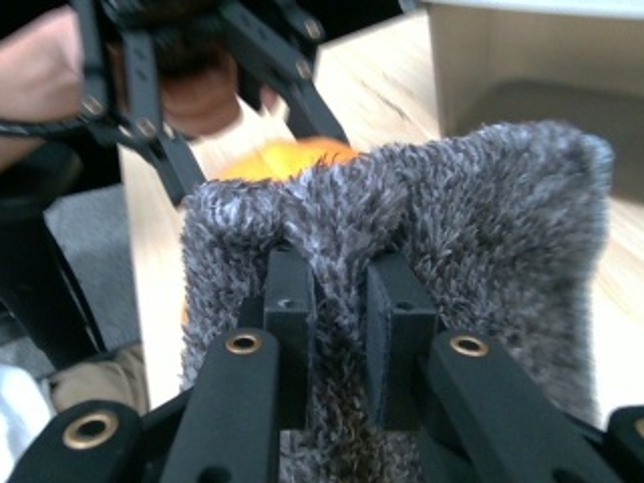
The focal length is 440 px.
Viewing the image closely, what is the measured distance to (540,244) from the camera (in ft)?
0.34

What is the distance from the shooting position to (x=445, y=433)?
66mm

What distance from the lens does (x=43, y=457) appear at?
0.155ft

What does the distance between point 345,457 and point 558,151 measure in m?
0.08

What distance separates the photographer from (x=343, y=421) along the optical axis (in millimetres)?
88

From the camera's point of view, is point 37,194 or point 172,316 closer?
point 172,316

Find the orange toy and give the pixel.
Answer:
(288, 159)

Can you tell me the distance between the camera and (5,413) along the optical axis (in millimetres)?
294

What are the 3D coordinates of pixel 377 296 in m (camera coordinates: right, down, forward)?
(0.009, 0.010, 0.078)

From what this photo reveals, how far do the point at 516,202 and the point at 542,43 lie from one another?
0.994ft

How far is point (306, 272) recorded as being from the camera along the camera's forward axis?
8.0 centimetres

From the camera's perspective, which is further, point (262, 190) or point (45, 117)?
point (45, 117)

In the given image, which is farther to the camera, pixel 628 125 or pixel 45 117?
pixel 628 125

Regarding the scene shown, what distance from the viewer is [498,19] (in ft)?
1.07

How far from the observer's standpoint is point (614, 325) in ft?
0.77

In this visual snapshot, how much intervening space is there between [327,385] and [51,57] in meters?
0.30

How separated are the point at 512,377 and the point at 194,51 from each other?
0.19 metres

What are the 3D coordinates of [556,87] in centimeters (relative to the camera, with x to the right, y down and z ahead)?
(19.1, -12.6, 37.4)
